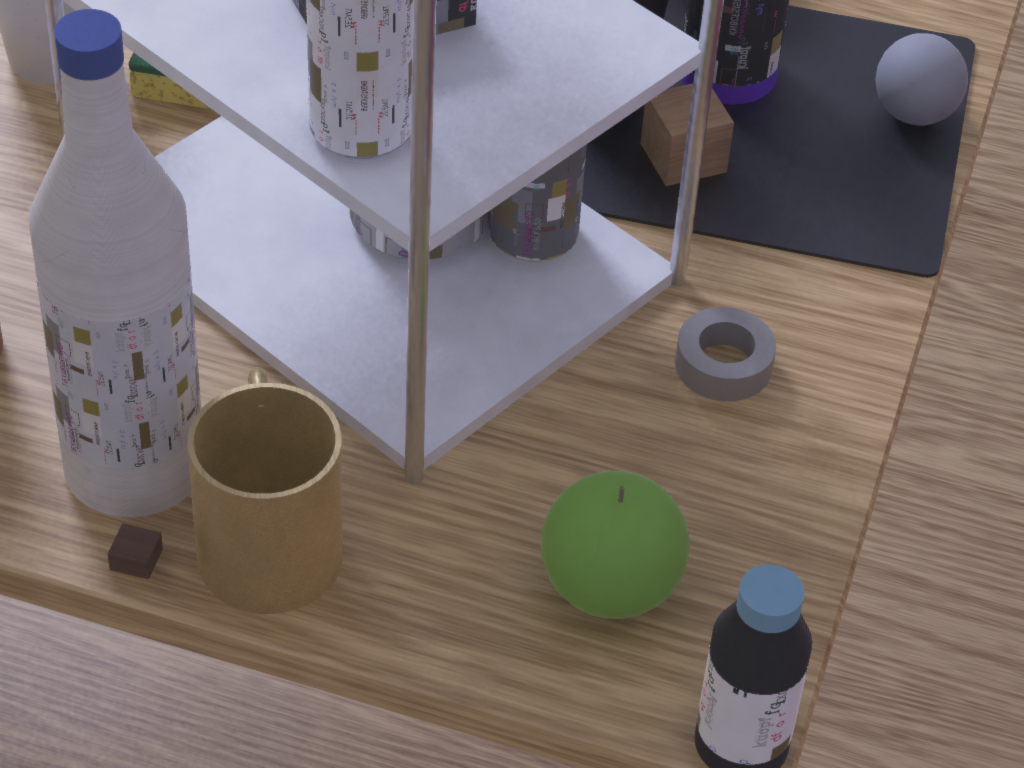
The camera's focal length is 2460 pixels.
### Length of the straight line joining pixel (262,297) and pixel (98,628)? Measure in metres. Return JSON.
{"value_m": 0.96}

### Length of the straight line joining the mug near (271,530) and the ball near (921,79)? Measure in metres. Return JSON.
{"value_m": 0.53}

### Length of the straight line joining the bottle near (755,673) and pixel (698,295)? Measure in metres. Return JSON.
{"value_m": 0.34}

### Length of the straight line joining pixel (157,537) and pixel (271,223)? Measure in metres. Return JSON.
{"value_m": 0.24}

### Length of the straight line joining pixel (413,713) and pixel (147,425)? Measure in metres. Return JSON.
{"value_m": 0.20}

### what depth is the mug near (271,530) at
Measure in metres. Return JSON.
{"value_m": 1.22}

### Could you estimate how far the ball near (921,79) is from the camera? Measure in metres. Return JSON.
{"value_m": 1.50}

